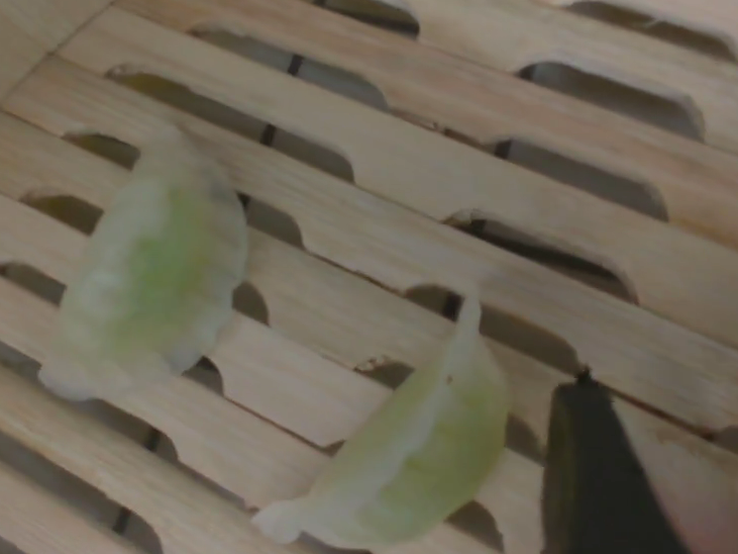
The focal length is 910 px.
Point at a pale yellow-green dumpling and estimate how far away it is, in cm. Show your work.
Position in the image: (143, 315)
Edges: (90, 398), (221, 171)
Size in pixels = sqrt((221 - 90)**2 + (398 - 171)**2) = 262 px
Actual size ~ 4.5 cm
Depth = focal length * actual size / size in pixels = 910 * 4.5 / 262 = 15.6 cm
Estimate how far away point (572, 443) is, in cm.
9.6
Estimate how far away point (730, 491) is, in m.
0.125
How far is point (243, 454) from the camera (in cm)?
14.8
